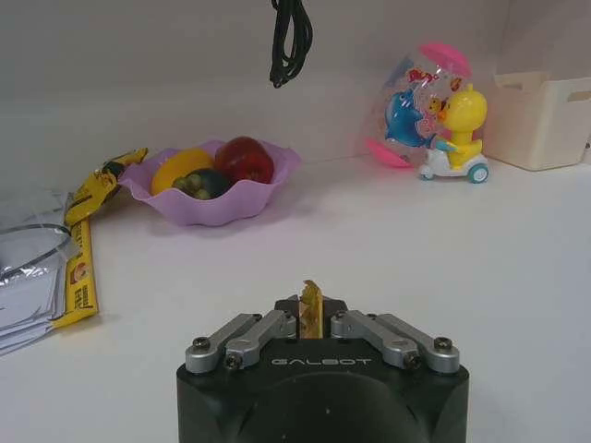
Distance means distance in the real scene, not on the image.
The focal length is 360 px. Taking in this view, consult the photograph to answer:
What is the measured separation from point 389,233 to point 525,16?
18.05 inches

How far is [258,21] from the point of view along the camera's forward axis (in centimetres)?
46.9

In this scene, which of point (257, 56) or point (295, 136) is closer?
point (257, 56)

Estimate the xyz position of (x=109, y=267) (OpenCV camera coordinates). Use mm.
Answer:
(-169, 39, 329)

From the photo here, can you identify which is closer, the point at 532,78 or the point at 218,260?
the point at 218,260

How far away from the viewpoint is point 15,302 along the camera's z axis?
0.892 feet

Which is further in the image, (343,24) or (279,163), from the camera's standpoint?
(343,24)

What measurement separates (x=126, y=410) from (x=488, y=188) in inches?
17.48

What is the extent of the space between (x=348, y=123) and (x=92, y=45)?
1.177 feet

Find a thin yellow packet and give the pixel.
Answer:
(311,307)

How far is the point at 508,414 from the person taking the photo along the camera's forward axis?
18.5 centimetres

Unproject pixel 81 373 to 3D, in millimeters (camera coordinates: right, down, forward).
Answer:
(-132, 93, 223)

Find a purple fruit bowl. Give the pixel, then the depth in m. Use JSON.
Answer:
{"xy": [216, 209], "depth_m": 0.360}

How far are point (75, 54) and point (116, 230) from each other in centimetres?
22.0

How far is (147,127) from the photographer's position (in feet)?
1.578

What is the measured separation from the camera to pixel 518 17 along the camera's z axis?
1.841 ft

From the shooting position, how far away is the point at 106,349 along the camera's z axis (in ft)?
0.789

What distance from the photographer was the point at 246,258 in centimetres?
33.3

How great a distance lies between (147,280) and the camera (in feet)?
1.017
